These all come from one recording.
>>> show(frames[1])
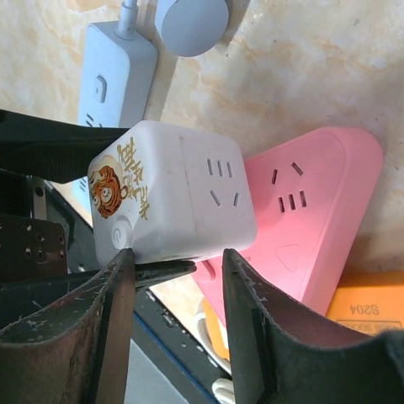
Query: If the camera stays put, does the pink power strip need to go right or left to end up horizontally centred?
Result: left
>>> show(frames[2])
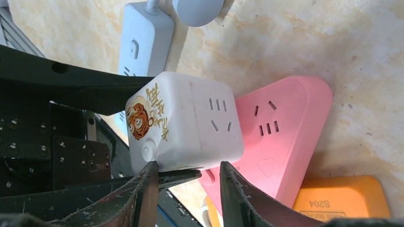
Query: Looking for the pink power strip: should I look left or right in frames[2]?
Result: right
